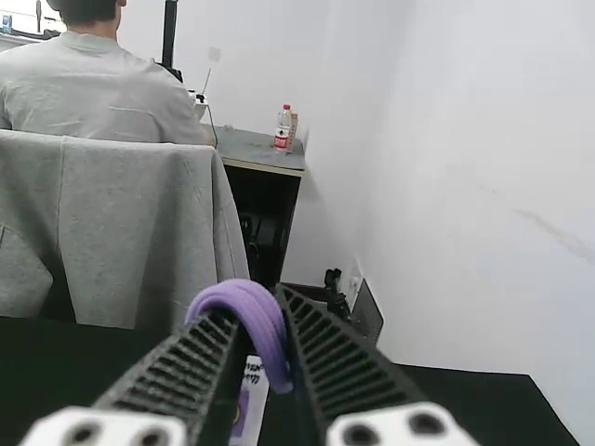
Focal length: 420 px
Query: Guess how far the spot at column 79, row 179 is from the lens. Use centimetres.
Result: 70.7 cm
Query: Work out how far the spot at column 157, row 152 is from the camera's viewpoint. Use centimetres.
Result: 75.0 cm
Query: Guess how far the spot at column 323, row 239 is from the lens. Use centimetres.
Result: 192.9 cm
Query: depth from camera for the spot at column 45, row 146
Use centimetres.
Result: 68.2 cm
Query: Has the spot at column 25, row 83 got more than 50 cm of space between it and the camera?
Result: yes
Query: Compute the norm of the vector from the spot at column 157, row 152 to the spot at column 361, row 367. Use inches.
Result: 28.3 in
